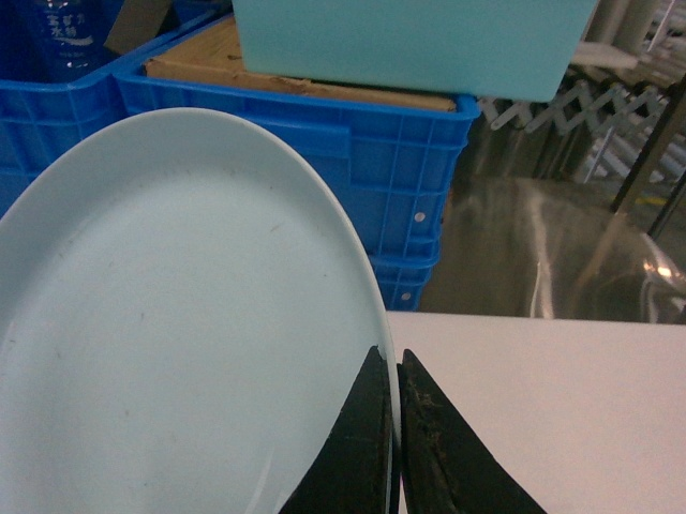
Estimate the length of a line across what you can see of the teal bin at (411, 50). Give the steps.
Actual size ≈ 30.1 cm
Edge pixels: (242, 50), (573, 50)
Apparent size = 573 - 242 = 331 px
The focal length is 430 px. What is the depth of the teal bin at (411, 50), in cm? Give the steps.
Distance from the camera = focal length × actual size / apparent size = 430 × 30.1 / 331 = 39.1 cm
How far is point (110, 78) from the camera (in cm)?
37.0
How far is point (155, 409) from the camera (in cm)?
13.1
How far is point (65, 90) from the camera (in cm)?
33.3
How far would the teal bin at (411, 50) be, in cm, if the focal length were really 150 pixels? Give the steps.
Distance from the camera = focal length × actual size / apparent size = 150 × 30.1 / 331 = 13.6 cm
